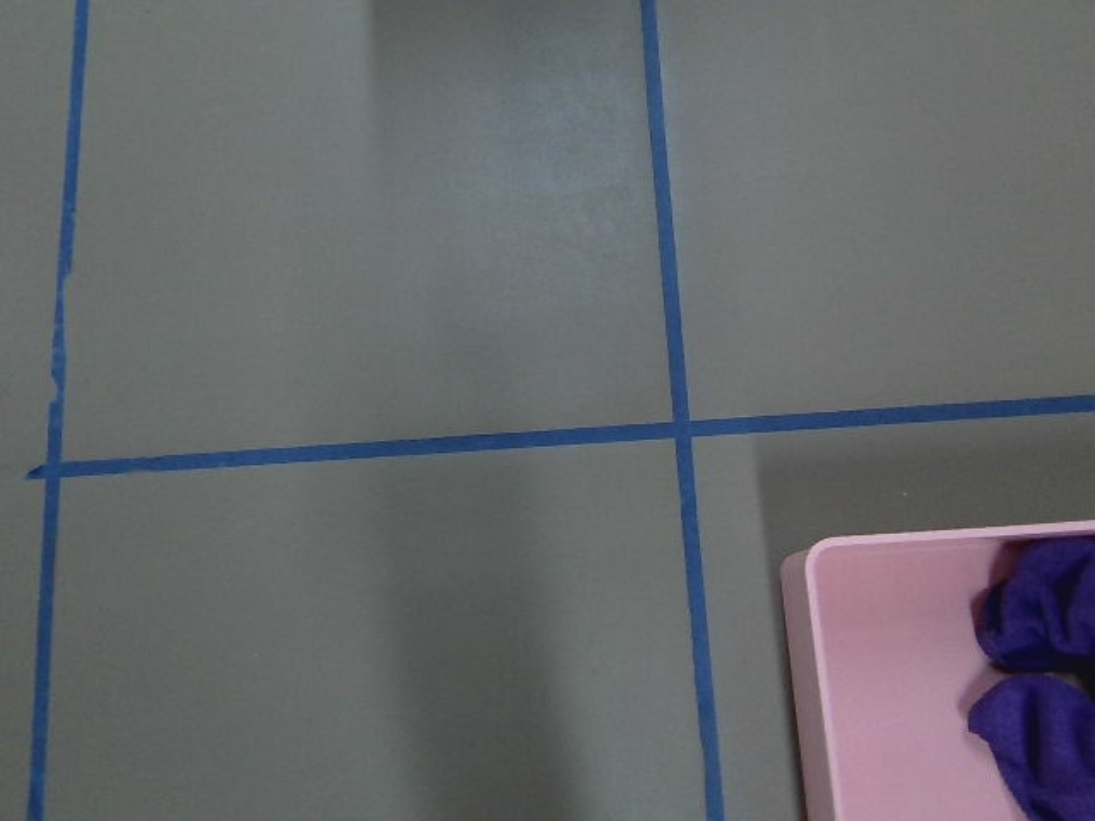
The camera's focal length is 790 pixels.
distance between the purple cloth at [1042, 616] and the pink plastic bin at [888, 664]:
85 mm
